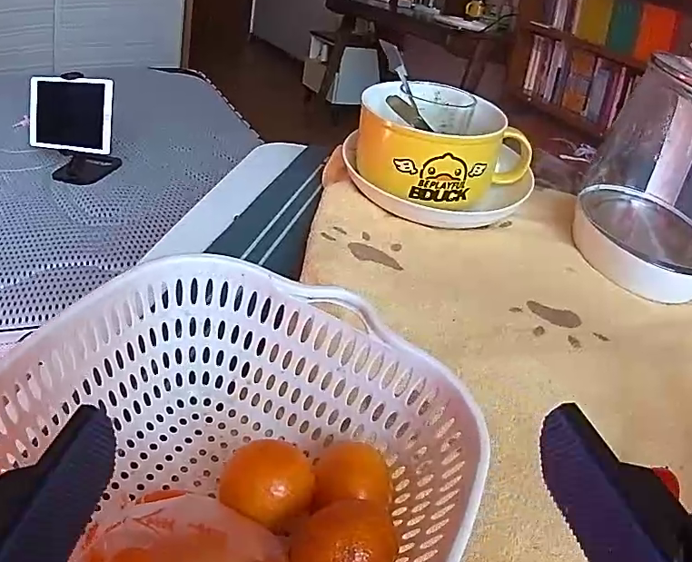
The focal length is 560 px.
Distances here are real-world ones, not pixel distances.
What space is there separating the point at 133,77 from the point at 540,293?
1.99 meters

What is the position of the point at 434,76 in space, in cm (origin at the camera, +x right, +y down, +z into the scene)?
(45.8, -103.7, 269.9)

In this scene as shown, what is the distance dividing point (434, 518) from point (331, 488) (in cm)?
4.7

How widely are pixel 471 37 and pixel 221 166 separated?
108.4 centimetres

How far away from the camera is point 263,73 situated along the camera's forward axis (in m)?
3.76

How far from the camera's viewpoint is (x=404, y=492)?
8.75 inches

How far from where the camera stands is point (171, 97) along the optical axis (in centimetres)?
180.3

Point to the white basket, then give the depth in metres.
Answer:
(219, 381), 0.271 metres

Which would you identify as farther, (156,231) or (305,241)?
(156,231)

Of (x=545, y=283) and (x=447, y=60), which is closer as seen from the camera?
(x=545, y=283)

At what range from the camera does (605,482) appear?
8.5 centimetres

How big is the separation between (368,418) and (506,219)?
0.998ft

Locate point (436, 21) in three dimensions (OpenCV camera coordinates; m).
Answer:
(0.352, -0.983, 1.950)

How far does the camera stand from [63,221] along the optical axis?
1.01 metres

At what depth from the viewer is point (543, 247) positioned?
0.47 m

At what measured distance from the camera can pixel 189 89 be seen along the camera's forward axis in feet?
6.26

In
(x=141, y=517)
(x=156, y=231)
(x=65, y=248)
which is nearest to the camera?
(x=141, y=517)

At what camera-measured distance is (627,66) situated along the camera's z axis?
1.51 metres
